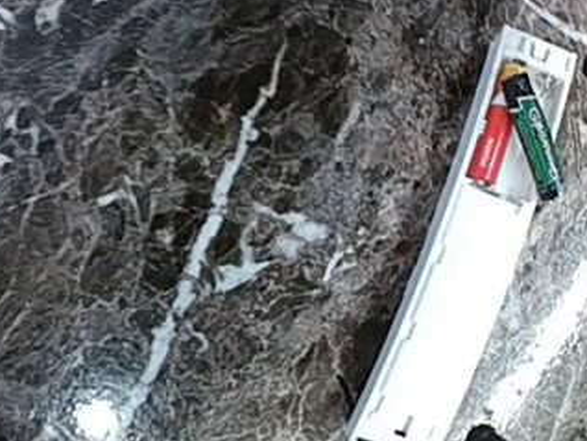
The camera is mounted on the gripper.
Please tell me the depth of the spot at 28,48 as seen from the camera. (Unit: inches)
9.2 inches
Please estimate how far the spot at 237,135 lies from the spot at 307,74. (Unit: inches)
1.4 inches
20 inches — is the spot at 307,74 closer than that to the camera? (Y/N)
Y
